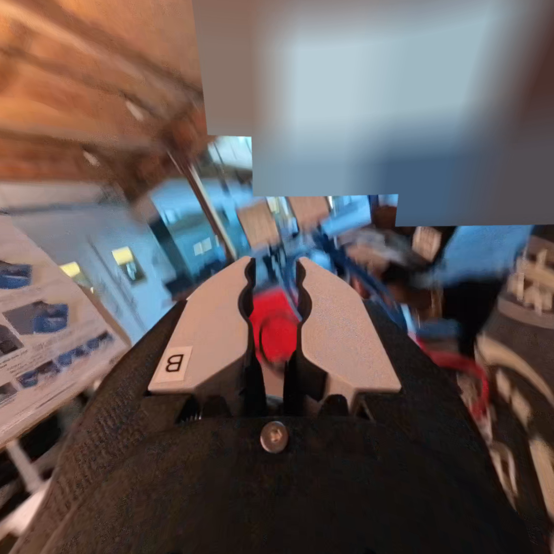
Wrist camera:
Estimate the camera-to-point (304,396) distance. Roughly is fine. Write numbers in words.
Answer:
Twelve inches
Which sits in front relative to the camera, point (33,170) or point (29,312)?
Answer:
Point (29,312)
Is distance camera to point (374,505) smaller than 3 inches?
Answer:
Yes
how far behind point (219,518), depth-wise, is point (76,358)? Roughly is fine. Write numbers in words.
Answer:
Eighteen inches
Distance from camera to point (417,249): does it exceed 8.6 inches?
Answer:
Yes
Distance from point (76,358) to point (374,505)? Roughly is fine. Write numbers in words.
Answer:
Twenty-six inches
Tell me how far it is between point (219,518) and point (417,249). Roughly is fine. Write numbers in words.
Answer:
Fifteen inches
